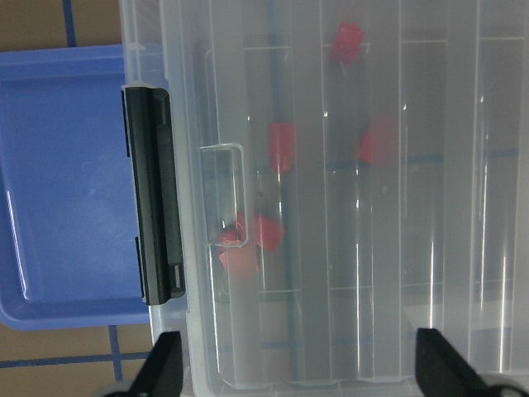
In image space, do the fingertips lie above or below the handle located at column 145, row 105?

The fingertips appear below the handle located at column 145, row 105 in the frame.

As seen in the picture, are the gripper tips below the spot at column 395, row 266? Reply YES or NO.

YES.

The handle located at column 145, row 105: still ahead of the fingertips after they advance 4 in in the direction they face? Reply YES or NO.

YES

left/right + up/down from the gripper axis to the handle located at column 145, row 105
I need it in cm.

Go 10.7 cm left and 11.4 cm up.

